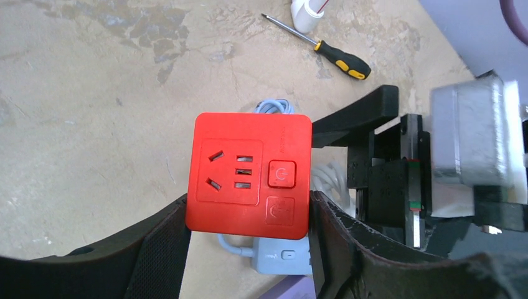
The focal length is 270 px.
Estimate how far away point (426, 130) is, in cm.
15.9
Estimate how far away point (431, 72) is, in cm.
54.5
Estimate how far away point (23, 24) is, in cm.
28.9
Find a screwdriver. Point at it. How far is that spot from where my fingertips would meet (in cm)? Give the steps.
Where the fingertips would meet: pixel (253, 195), depth: about 14.8 cm
Screwdriver: pixel (348, 62), depth: about 42.9 cm
Ahead = object depth - fingertip depth = 42.9 - 14.8 = 28.1 cm
Right of the fingertips: about 13.8 cm
Down from the fingertips: about -16.8 cm
Total distance = sqrt(ahead^2 + right^2 + down^2) = sqrt(28.1^2 + 13.8^2 + (-16.8)^2) = 35.5 cm
